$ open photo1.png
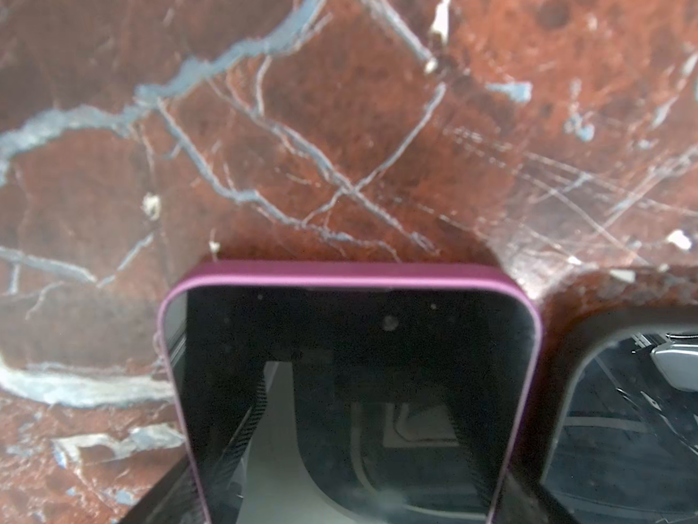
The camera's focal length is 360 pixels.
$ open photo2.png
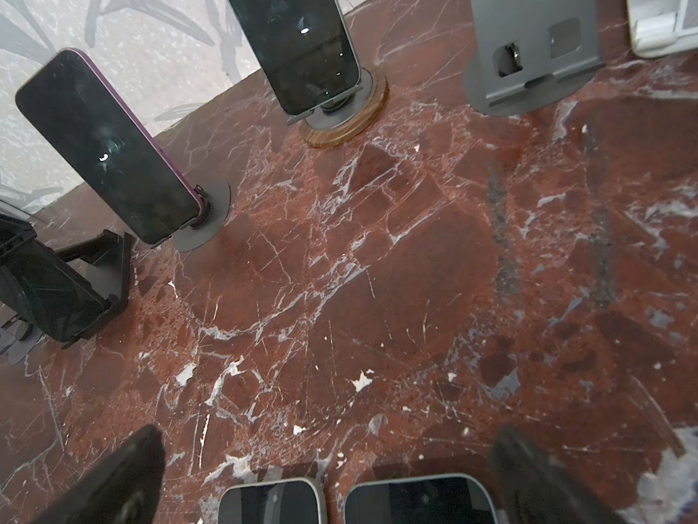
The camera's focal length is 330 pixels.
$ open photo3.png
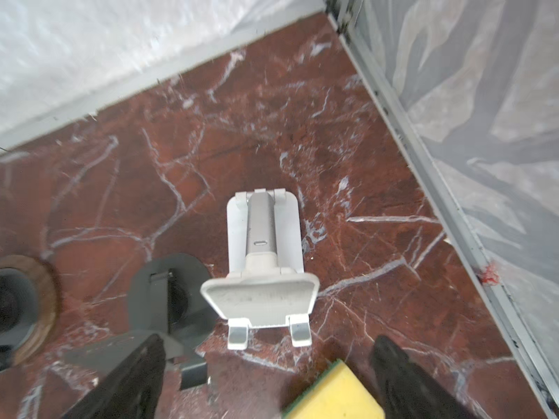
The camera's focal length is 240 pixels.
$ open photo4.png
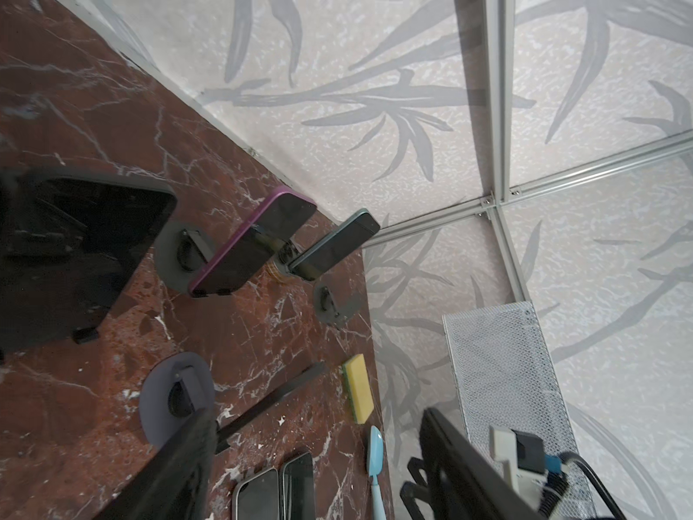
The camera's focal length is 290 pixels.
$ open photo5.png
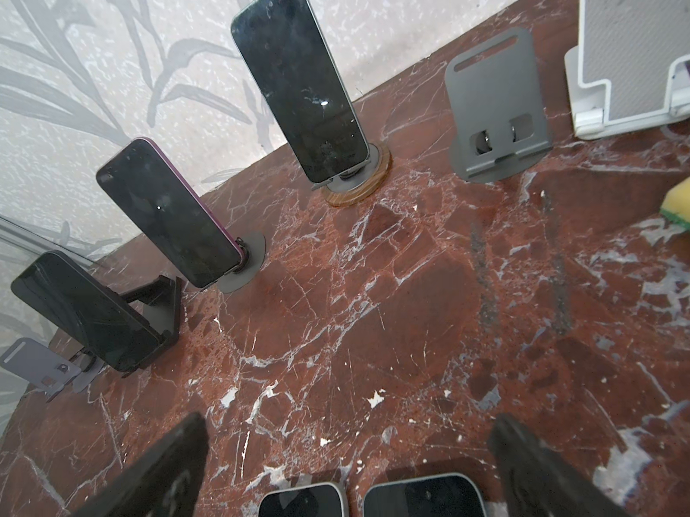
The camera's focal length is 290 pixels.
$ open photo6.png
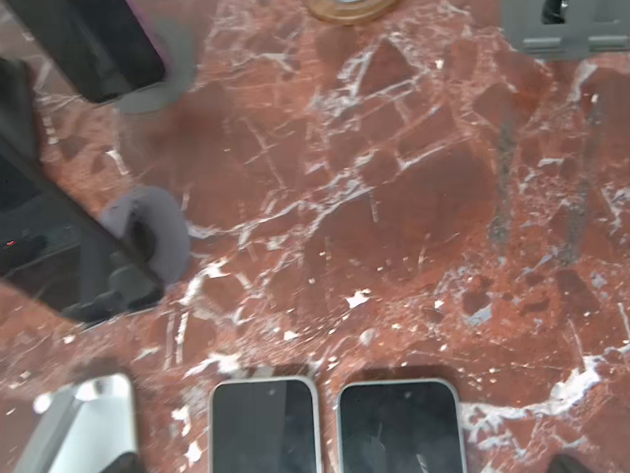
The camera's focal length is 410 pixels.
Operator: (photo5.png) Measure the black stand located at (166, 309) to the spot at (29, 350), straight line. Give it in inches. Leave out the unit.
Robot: 7.3
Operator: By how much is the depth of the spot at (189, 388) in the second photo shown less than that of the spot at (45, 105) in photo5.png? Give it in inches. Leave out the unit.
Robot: 8.2
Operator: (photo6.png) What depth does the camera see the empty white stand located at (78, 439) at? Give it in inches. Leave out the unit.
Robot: 11.5
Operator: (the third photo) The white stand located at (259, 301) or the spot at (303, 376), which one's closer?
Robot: white stand located at (259, 301)
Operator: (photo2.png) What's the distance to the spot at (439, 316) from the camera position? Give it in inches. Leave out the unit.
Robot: 7.9
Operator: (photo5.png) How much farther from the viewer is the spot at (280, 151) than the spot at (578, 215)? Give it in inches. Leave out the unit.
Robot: 11.0
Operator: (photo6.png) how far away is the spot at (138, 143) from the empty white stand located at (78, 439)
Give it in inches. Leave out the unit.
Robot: 8.1
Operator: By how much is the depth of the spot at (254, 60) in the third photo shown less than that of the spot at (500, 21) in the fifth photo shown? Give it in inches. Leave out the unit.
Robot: 4.1
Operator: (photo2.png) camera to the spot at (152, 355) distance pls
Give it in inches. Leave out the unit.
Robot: 11.6
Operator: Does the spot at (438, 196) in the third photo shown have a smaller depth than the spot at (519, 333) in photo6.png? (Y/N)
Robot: N
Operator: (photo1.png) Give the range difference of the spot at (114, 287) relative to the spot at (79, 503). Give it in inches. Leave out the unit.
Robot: -1.1
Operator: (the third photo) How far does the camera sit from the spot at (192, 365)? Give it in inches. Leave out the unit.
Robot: 7.0
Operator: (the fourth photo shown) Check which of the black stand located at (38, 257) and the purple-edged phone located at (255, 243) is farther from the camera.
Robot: purple-edged phone
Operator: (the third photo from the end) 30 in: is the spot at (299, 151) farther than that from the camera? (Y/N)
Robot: N
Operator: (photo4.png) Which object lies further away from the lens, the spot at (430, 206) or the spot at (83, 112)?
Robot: spot at (430, 206)
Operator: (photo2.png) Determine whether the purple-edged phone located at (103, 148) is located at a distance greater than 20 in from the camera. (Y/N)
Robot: N
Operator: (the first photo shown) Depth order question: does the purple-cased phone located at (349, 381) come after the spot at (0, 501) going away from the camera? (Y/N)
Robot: N
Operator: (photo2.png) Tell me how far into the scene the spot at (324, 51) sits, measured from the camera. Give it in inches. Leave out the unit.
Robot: 9.6
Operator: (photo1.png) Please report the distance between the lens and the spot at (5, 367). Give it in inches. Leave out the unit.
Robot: 3.3
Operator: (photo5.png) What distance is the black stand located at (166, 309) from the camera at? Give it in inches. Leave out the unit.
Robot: 16.1
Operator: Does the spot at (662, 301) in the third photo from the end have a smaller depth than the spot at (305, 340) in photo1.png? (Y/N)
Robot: N
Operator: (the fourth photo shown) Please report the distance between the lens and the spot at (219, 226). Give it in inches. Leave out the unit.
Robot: 15.3
